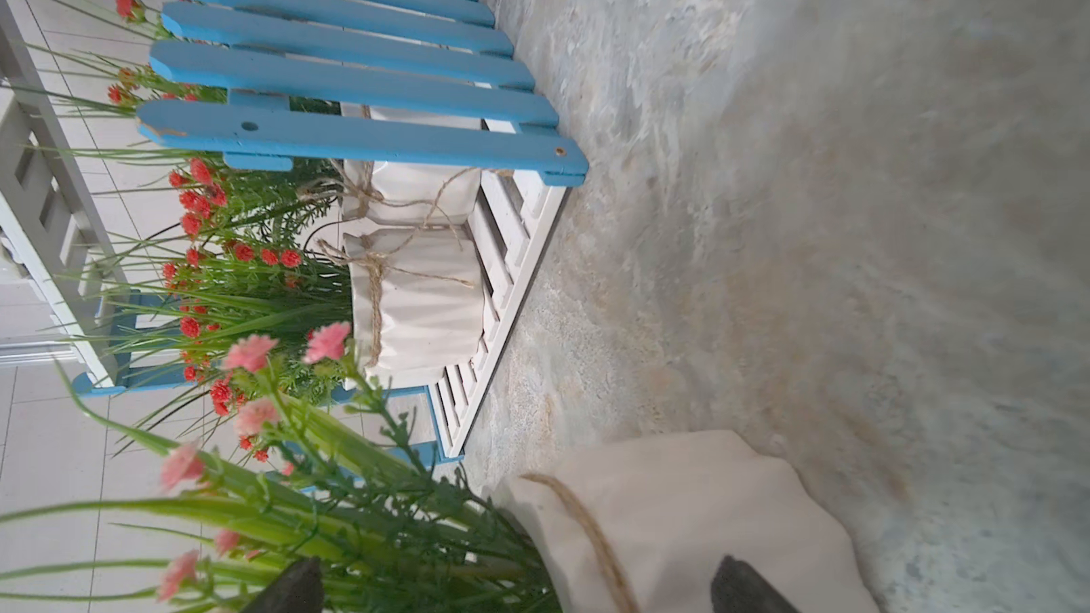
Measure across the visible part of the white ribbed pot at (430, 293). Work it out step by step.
Physical size ≈ 7.9 cm
Opposite edges: (353, 306), (482, 293)
Size in the image = √((482 - 353)² + (306 - 293)²) = 130 px
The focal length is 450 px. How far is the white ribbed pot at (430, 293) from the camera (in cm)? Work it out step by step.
Distance from the camera = focal length × physical size / size in the image = 450 × 7.9 / 130 = 27.3 cm
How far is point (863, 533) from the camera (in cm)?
11.8
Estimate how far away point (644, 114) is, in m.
0.180
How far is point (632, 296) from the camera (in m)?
0.195
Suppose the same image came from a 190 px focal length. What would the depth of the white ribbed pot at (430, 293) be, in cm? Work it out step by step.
Distance from the camera = focal length × physical size / size in the image = 190 × 7.9 / 130 = 11.5 cm
